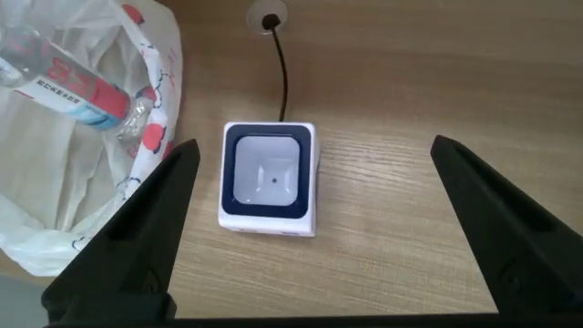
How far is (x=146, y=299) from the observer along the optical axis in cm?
6.2

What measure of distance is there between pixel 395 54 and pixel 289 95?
0.14 meters

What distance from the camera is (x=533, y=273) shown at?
71mm

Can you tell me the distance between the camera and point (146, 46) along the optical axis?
1.087ft

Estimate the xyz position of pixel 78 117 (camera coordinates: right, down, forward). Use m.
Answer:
(-0.235, -0.050, 0.329)

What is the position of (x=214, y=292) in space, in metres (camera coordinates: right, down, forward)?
(-0.082, 0.141, 0.321)

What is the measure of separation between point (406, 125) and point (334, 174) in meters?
0.10

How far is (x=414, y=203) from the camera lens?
12.80 inches

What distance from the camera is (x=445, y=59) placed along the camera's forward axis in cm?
36.5

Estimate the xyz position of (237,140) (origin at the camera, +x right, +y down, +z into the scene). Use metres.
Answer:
(-0.052, -0.021, 0.292)

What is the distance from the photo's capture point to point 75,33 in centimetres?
38.6

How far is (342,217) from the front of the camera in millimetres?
328

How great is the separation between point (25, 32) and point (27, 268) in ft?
0.77

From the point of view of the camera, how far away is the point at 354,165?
13.46 inches

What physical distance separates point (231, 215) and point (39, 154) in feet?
0.92

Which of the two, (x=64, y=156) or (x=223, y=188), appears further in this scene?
(x=64, y=156)

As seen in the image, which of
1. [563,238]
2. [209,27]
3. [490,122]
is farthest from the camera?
[209,27]

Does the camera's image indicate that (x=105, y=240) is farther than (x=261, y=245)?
No

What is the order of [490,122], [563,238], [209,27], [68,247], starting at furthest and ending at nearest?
[209,27], [490,122], [68,247], [563,238]

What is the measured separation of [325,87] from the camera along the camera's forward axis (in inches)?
14.60

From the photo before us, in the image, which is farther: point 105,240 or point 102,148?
point 102,148

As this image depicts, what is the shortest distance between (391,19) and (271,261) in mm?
335

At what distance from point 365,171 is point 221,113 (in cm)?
19.1
